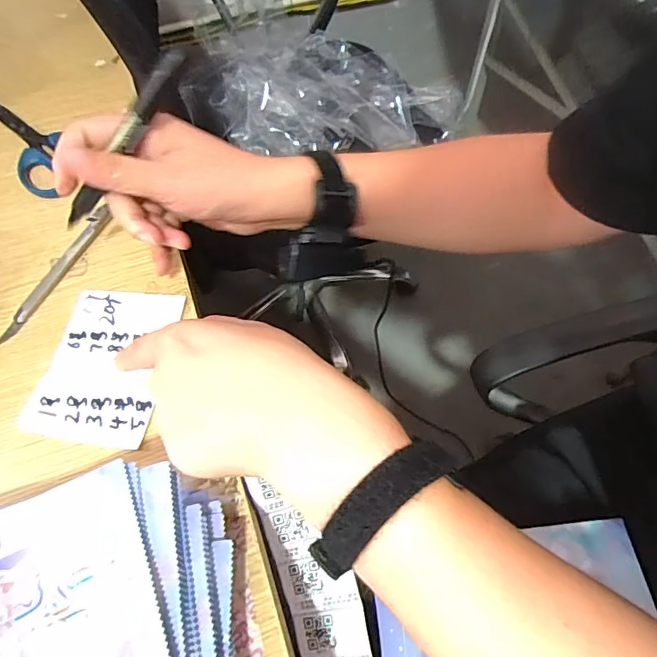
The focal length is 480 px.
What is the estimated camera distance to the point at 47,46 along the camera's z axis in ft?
1.830

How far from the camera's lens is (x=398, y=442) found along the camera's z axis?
0.760ft

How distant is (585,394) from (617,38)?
157.4 centimetres

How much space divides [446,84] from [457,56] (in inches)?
3.71

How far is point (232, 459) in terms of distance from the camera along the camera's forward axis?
0.841 feet

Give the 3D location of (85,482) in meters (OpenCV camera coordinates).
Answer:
(-0.129, 0.082, 0.257)

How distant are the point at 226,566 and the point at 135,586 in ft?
0.147

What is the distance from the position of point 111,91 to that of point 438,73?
1474 mm

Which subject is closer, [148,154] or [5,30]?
[148,154]

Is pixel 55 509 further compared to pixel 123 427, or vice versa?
pixel 123 427

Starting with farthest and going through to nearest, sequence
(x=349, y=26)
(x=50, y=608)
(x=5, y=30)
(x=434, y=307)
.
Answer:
(x=349, y=26), (x=434, y=307), (x=5, y=30), (x=50, y=608)

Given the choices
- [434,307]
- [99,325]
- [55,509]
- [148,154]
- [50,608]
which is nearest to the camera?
[50,608]

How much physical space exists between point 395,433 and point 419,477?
25 mm

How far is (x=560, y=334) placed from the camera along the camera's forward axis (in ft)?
1.742

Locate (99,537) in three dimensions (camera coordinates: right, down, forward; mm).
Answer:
(-114, 105, 242)

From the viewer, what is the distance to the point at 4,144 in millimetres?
482

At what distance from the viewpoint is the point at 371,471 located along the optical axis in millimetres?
223

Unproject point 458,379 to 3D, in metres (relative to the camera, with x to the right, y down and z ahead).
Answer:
(0.307, 0.120, 1.119)

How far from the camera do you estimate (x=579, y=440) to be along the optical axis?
45.2cm

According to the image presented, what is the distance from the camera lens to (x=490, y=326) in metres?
1.177

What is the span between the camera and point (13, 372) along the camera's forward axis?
352mm

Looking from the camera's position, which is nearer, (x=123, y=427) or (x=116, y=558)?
(x=116, y=558)

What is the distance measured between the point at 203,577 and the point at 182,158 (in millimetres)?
255
